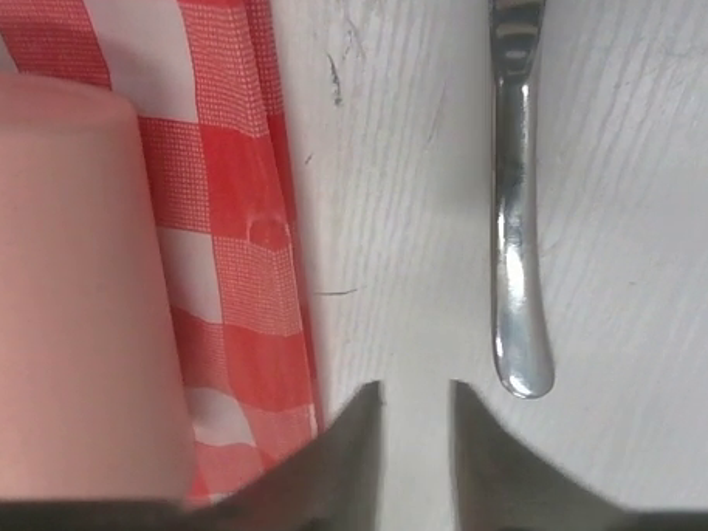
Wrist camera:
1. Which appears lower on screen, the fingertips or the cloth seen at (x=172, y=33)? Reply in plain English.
In the camera image, the fingertips appear lower than the cloth seen at (x=172, y=33).
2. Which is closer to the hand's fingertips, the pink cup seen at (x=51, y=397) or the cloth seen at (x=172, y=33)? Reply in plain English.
The pink cup — that one's closer.
